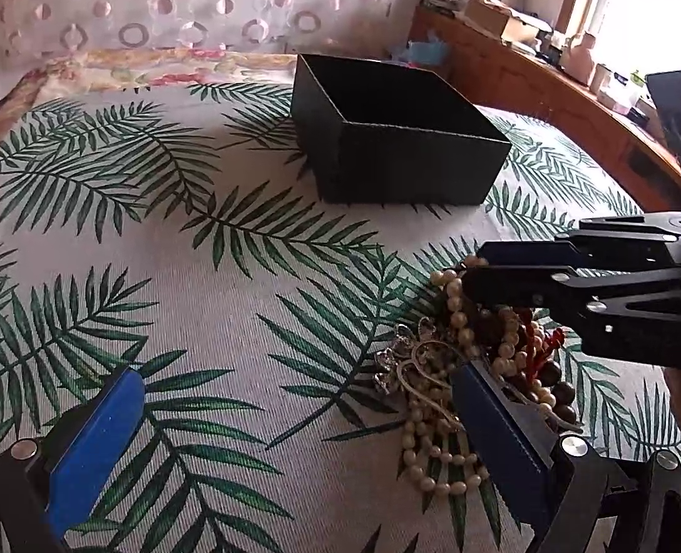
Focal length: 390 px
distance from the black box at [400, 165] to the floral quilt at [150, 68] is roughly 120.0 cm
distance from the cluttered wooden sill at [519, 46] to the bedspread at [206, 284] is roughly 190.7 cm
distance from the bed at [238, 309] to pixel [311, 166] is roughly 13.2 cm
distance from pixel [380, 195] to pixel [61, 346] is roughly 20.3 cm
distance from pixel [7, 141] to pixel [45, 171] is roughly 8.0 cm
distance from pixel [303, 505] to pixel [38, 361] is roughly 12.7 cm
